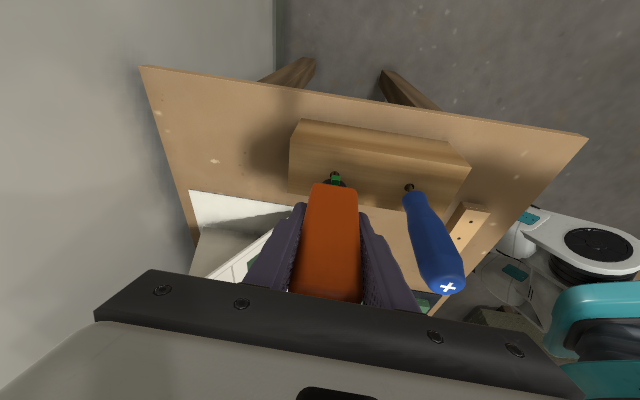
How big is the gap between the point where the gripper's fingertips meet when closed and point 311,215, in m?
0.047

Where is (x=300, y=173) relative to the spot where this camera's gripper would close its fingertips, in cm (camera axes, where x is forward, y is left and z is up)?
(4.9, 3.1, 4.8)

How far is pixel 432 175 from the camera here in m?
0.241

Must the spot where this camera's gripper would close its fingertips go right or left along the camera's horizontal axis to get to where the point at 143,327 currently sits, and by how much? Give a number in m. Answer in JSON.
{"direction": "left", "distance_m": 0.053}

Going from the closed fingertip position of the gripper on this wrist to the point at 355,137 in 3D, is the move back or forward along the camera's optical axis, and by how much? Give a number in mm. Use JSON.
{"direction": "forward", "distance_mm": 50}

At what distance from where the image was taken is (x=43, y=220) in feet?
0.720

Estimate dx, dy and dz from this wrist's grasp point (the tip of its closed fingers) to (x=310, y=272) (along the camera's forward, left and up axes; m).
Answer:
(-0.082, 0.014, -0.023)

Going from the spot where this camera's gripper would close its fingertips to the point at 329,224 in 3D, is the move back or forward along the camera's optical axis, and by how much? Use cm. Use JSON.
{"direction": "back", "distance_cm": 4.9}

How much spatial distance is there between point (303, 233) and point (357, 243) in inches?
1.43

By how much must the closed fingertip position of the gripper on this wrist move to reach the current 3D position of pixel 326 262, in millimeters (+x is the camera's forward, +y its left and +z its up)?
(-75, 5, -19)

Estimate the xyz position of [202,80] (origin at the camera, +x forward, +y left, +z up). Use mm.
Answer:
(273, 143, 145)

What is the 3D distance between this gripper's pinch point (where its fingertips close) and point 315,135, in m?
0.098

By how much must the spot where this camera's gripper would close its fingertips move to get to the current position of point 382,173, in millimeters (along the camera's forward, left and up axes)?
(38, -59, 47)

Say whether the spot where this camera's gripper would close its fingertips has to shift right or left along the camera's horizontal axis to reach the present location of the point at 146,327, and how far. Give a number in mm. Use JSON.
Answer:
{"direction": "left", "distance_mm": 52}

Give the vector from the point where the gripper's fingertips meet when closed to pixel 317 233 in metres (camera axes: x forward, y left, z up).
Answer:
(-0.057, 0.011, -0.005)

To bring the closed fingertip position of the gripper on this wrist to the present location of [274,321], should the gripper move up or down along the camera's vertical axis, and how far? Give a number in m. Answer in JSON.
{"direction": "down", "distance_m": 0.016}

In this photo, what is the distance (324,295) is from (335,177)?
0.381ft

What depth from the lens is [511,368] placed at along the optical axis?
61 millimetres

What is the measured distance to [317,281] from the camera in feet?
0.400

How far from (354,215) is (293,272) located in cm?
6.6
